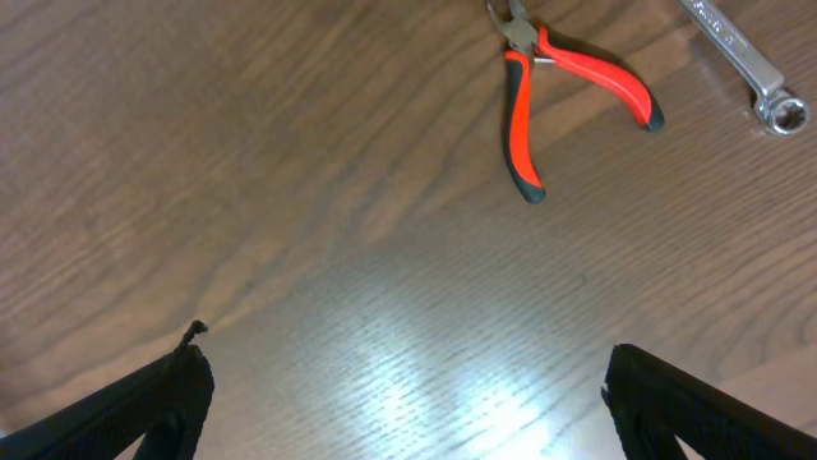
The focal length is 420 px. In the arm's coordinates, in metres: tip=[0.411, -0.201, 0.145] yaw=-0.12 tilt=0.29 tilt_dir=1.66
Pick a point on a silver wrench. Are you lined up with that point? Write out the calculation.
Silver wrench: pixel (781, 110)
Spot straight below the gripper: (421, 248)
Gap right in the picture ≈ 0.187 m
Gap up in the picture ≈ 0.079 m
Picture right, in the arm's axes = (cos(yaw), sin(yaw)) = (cos(-0.12), sin(-0.12)) = (0.993, -0.120)
Picture up, in the arm's axes = (-sin(yaw), cos(yaw)) = (0.120, 0.993)
Move = gap right * picture right + gap up * picture up = 0.187 * (0.993, -0.120) + 0.079 * (0.120, 0.993) = (0.195, 0.056) m
New position = tip + move = (0.411, -0.201) + (0.195, 0.056) = (0.606, -0.145) m
Length of the move = sqrt(0.195^2 + 0.056^2) = 0.203 m
Lined up (within 0.02 m)? 0.203 >= 0.02, so no
